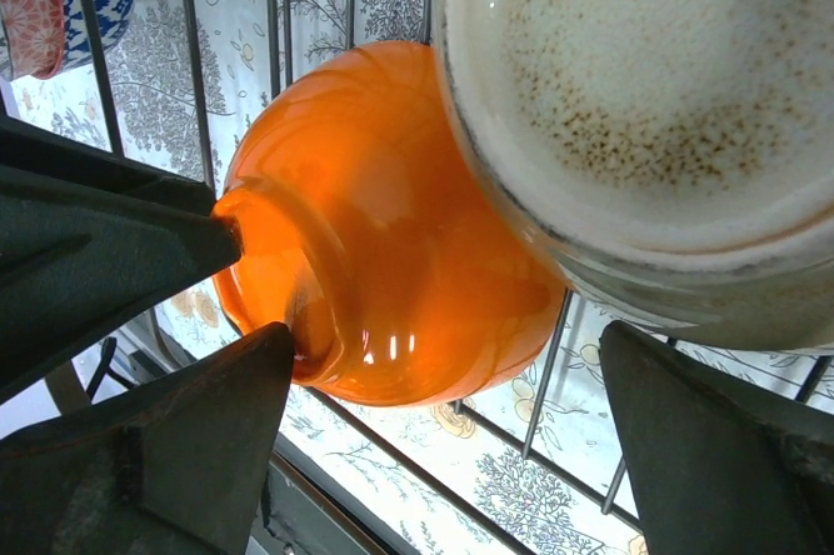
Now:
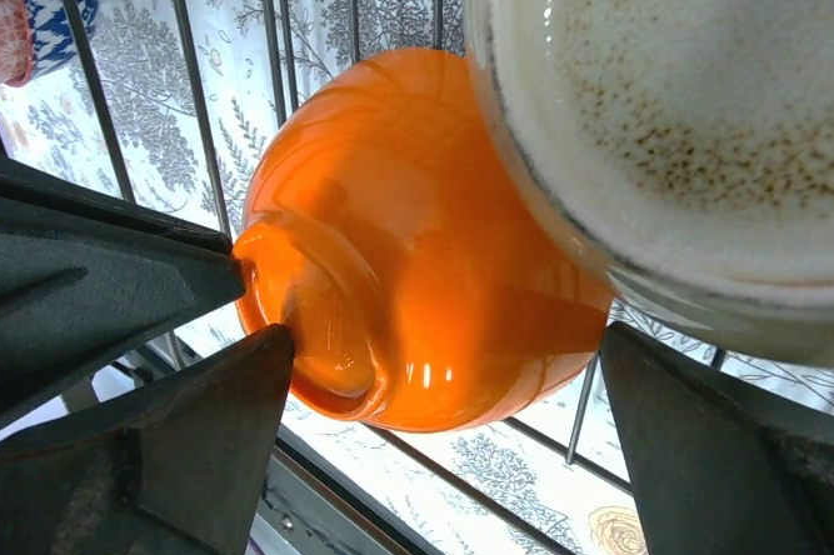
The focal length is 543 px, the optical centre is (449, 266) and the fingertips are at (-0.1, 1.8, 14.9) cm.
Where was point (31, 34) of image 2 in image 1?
[65, 22]
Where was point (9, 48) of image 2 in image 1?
[42, 35]
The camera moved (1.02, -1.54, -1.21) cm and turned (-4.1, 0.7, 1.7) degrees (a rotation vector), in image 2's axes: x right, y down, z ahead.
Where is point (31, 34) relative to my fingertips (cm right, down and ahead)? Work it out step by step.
Same point in image 1: (65, 22)
Lens distortion: small
Corrected for the turn = (65, 22) rotated by (4.1, -0.7, -1.7) degrees = (33, -17)
Shift in y = -17 − 34 = -51 px
Pixels from centre = -17 − 266 = -283 px
Depth = (focal length × move down − pixels from centre × move ahead) / shift = (543 × (-1.54) − (-283) × (-1.21)) / (-51) = (-836.22 − 342.43) / (-51) = -1178.65 / (-51) = 23.1 cm
Right of the camera ≈ -18.0 cm
Down from the camera ≈ -10.0 cm
From the fingertips = (right, down, depth) − fingertips = (-18.0, -10.0, 23.1) − (-0.1, 1.8, 14.9) = (-17.9, -11.8, 8.2) cm
Is that point where the fingertips would close? no
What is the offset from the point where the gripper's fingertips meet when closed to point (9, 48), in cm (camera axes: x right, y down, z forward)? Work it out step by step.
Same point in image 1: (42, 35)
Lens distortion: small
Corrected for the turn = (42, 35) rotated by (4.1, -0.7, -1.7) degrees = (10, -2)
Shift in y = -2 − 48 = -50 px
Pixels from centre = -2 − 266 = -268 px
Depth = (focal length × move down − pixels from centre × move ahead) / shift = (543 × (-1.54) − (-268) × (-1.21)) / (-50) = (-836.22 − 324.28) / (-50) = -1160.5 / (-50) = 23.2 cm
Right of the camera ≈ -19.1 cm
Down from the camera ≈ -9.5 cm
From the fingertips = (right, down, depth) − fingertips = (-19.1, -9.5, 23.2) − (-0.1, 1.8, 14.9) = (-19.0, -11.3, 8.3) cm
Is that point where the fingertips would close? no
